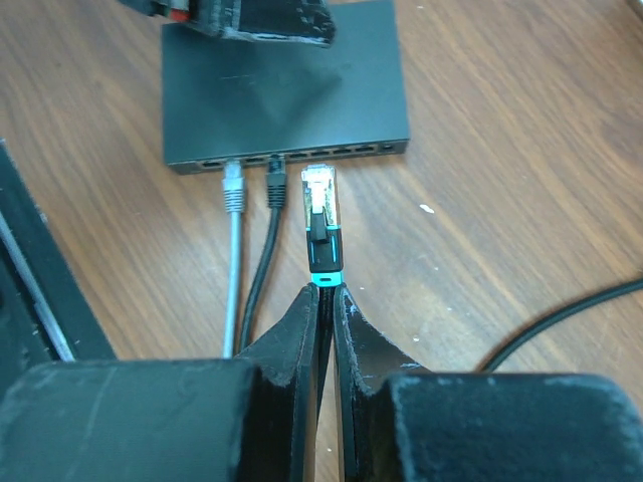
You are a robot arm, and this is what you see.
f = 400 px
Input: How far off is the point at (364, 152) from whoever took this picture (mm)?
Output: Approximately 262 mm
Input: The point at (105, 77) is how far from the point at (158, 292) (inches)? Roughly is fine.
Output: Approximately 7 in
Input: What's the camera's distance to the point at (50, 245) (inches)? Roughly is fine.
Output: Approximately 11 in
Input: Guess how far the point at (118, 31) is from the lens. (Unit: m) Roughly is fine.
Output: Approximately 0.29 m
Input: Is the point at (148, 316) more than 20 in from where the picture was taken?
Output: No
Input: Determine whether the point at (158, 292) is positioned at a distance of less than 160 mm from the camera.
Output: No
